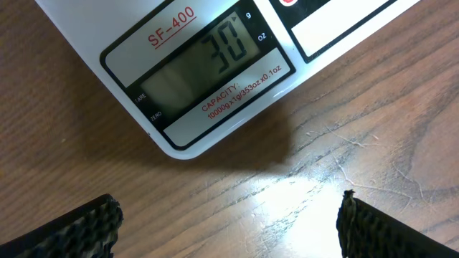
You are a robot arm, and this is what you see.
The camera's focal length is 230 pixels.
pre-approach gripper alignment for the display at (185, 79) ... left 1.9cm, up 4.7cm
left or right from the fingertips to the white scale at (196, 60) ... left
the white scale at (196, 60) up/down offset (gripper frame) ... up 5.4cm
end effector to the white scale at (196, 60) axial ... 3.4cm
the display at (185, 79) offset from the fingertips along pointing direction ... 3.2cm
